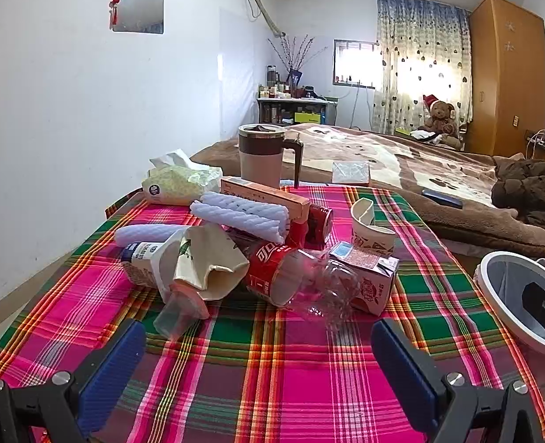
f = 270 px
> Quick one: depth of pixel x=399, y=433 (millimeters)?
~135 millimeters
> For my depth test, please say which of pixel x=481, y=234 and pixel x=401, y=85 is the farther object.
pixel x=401, y=85
> How far back from the lens is pixel x=243, y=231 (millimeters)?
~279 millimeters
> At what distance from the camera does pixel x=378, y=79 appear (millimeters)?
~2344 millimeters
> Quick sanity check: pixel x=174, y=261 more than 100 millimeters out from the camera?
yes
